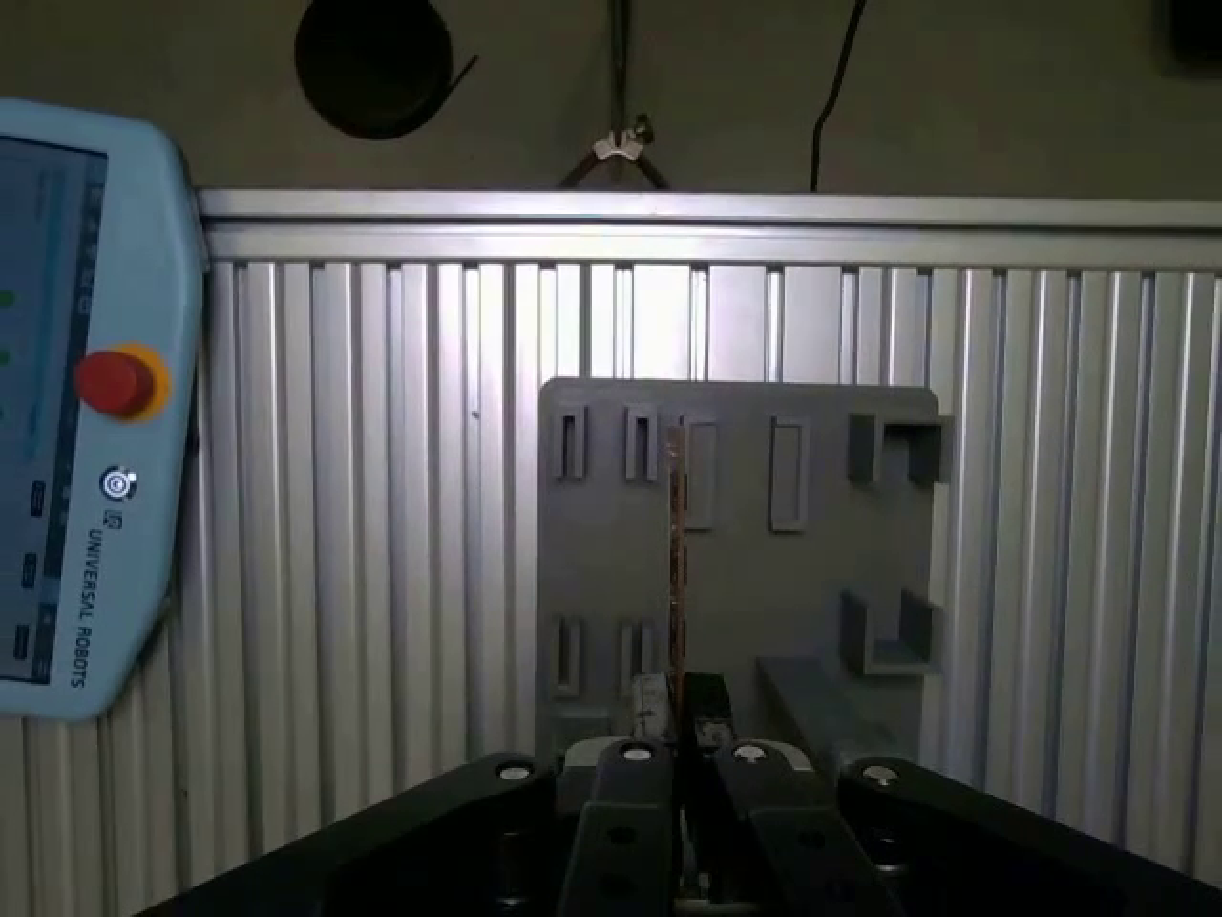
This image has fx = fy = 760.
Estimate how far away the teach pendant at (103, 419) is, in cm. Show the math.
Physical size ≈ 28.7 cm
Endpoints: (103, 113), (103, 711)
Size in the image = 711 − 113 = 598 px
Distance from the camera = focal length × physical size ÷ size in the image = 760 × 28.7 ÷ 598 = 36.5 cm
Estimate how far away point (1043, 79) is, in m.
1.202
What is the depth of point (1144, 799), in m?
0.412
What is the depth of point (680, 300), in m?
0.391
